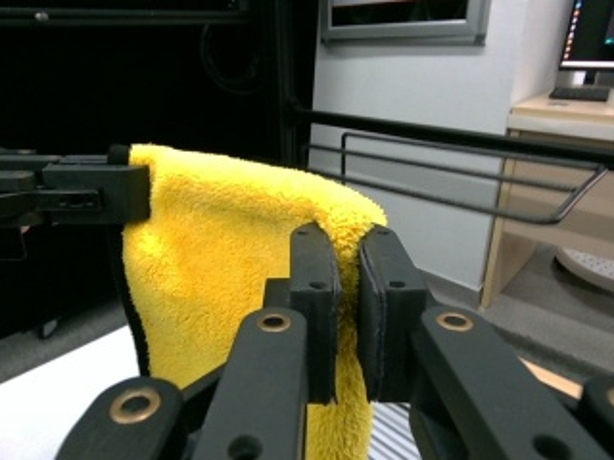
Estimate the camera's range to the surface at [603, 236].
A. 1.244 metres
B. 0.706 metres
A
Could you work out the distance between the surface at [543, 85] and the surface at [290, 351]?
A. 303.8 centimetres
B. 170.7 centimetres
B
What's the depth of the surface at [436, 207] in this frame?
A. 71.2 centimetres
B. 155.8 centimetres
B
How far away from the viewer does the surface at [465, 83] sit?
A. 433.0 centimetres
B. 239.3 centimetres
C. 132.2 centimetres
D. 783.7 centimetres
C
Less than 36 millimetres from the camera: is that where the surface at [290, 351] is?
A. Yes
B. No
B
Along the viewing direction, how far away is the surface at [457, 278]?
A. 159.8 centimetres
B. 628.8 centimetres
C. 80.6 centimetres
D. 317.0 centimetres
A
